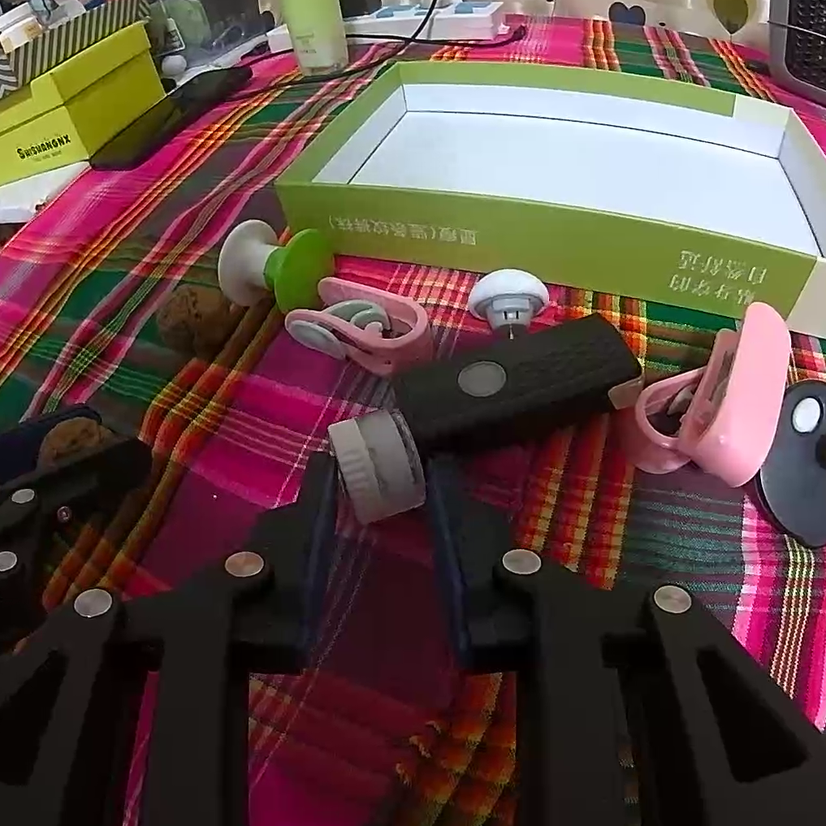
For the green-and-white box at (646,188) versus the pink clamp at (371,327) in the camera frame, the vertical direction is up.
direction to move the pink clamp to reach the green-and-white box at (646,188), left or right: right
